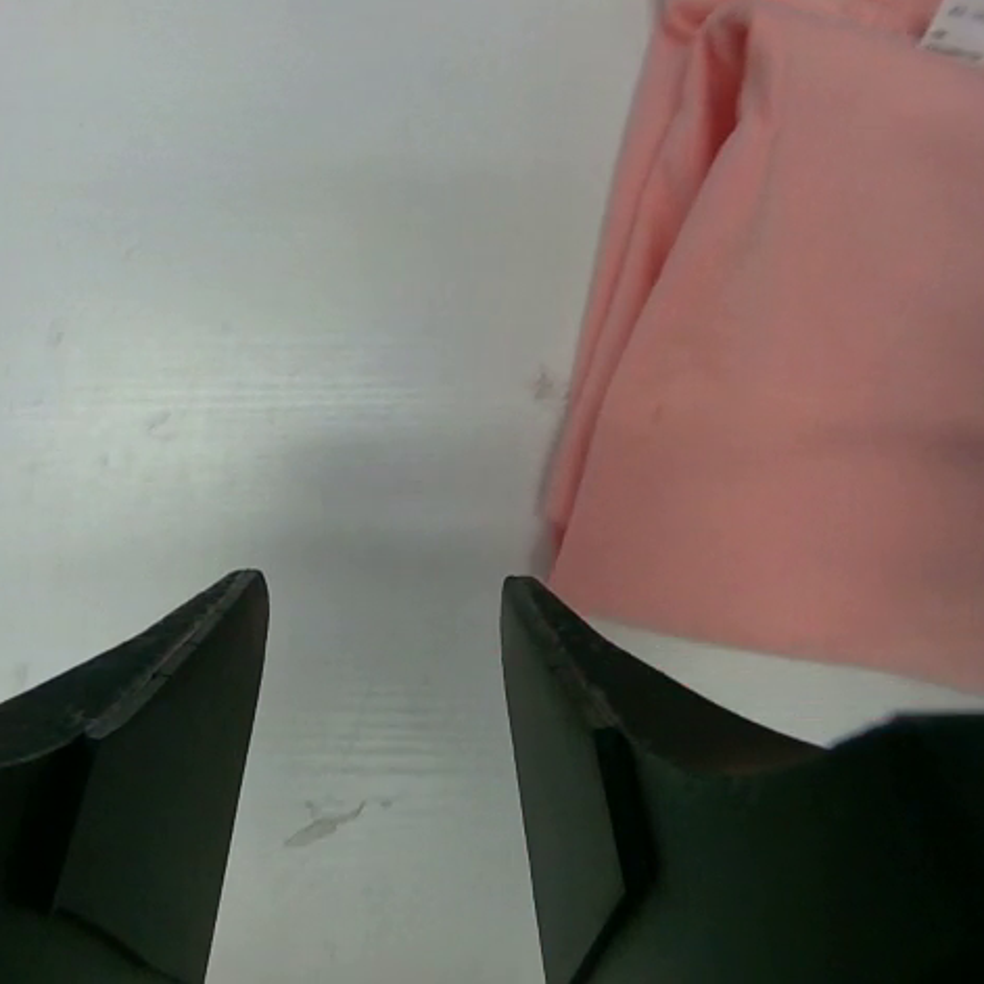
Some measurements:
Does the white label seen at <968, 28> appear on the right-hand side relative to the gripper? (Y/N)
Y
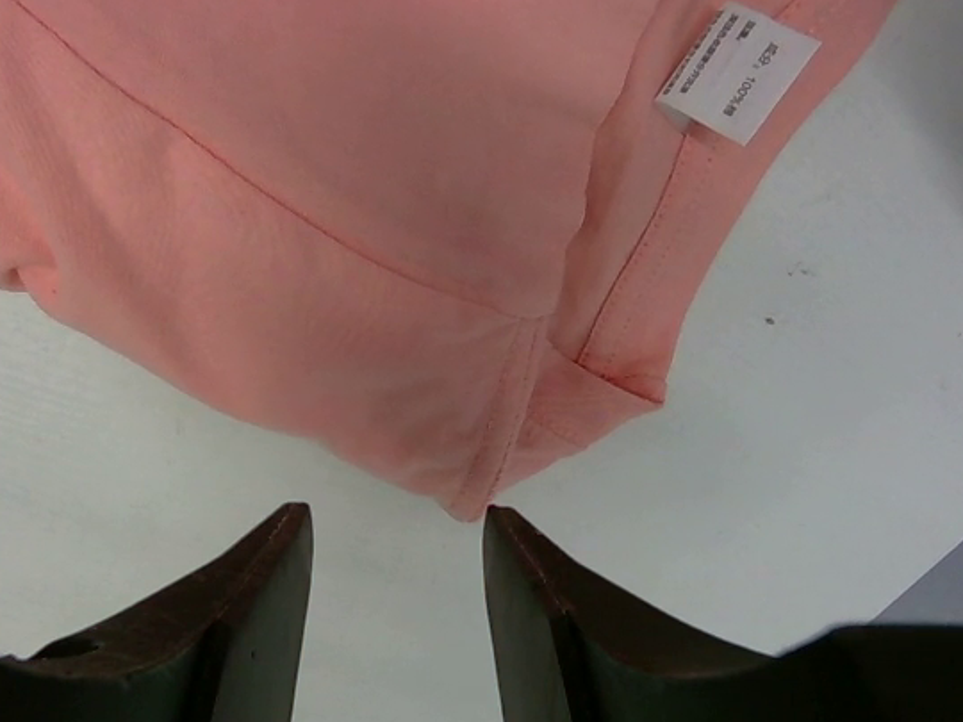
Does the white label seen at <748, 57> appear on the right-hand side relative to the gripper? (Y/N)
Y
